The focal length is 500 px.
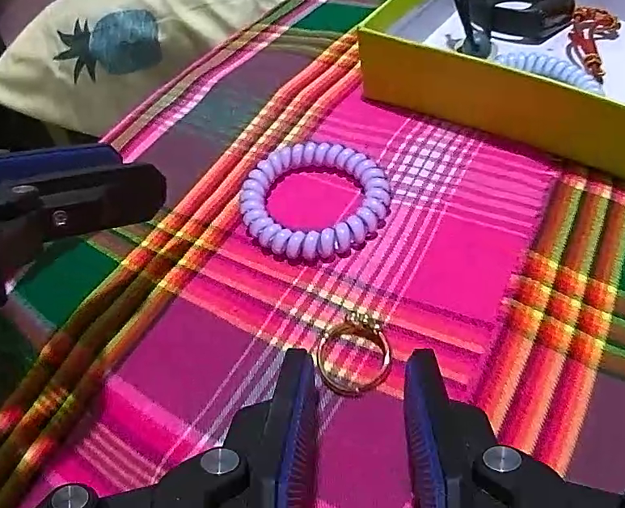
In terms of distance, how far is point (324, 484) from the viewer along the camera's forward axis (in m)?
0.115

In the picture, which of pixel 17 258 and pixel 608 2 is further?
pixel 608 2

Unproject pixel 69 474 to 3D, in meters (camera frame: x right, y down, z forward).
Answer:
(-0.073, 0.065, 0.125)

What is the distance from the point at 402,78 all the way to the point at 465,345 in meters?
0.111

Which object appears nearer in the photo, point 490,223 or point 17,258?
point 17,258

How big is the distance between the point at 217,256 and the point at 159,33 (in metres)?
0.476

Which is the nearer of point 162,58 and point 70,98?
point 162,58

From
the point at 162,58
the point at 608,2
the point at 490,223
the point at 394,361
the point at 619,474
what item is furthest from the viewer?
the point at 162,58

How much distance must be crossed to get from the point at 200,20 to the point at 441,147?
0.444 meters

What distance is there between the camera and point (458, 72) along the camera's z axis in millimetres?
168

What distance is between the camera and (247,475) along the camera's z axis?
77 mm

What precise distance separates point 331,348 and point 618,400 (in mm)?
82

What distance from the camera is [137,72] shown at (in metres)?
0.567

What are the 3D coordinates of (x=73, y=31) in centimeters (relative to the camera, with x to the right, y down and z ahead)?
(-32.7, -29.4, 56.7)

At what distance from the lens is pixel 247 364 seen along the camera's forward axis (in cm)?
14.1

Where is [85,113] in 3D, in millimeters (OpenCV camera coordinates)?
(-318, -190, 621)

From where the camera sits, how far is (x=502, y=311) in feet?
0.446

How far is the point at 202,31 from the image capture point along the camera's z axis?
0.520m

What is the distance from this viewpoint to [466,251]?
0.151 meters

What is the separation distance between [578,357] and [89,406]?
0.477ft

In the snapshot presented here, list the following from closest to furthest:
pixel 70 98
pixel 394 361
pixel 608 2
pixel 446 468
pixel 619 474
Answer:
pixel 446 468 < pixel 619 474 < pixel 394 361 < pixel 608 2 < pixel 70 98

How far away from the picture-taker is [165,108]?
0.230 metres

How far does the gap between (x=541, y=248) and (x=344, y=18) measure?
0.606 feet
